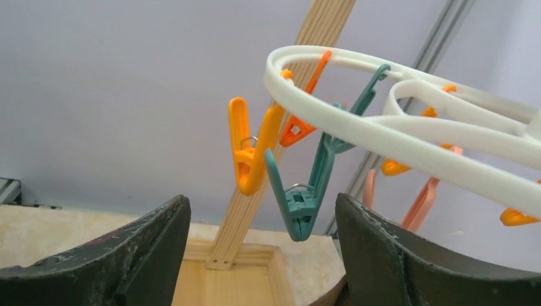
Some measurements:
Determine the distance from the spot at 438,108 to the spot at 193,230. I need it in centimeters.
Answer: approx 58.2cm
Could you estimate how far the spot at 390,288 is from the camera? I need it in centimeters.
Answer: It's 8.4cm away.
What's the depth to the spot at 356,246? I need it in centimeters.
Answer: Roughly 11.6cm from the viewpoint.
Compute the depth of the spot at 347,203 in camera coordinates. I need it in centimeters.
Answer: Depth: 13.2cm.
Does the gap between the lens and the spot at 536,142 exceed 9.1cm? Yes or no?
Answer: yes
